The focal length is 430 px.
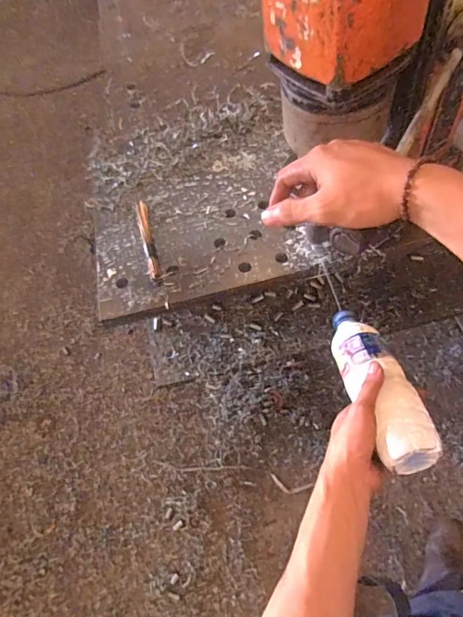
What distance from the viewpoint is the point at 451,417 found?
4.228ft

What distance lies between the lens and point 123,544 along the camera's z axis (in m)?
1.241

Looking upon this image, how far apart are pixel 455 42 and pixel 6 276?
5.636 ft

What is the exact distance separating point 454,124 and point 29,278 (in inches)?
61.25

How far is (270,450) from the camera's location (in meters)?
1.336

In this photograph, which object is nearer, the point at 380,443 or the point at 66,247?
the point at 380,443

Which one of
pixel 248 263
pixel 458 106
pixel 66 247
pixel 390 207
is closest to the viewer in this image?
pixel 390 207

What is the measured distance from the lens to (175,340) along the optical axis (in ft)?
3.665

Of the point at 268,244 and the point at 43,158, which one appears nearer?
the point at 268,244

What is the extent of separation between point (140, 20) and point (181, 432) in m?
1.201

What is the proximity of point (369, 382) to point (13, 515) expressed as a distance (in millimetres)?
1262

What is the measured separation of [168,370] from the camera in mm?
1076

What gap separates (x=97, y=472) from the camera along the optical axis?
4.413 ft

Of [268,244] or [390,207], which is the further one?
[268,244]

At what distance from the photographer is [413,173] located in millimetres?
318

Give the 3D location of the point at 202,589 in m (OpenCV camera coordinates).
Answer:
(-0.078, 0.761, 1.166)

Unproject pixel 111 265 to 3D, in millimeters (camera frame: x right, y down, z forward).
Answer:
(-231, -83, 827)

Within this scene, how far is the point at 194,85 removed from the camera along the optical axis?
104.0 centimetres

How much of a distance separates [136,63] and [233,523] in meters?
1.273

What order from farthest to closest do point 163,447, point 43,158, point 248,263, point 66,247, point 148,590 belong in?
point 43,158, point 66,247, point 163,447, point 148,590, point 248,263

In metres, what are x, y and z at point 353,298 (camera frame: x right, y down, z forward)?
(0.310, -0.024, 1.095)

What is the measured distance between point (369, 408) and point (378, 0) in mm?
393

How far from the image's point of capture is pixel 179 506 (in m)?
1.278
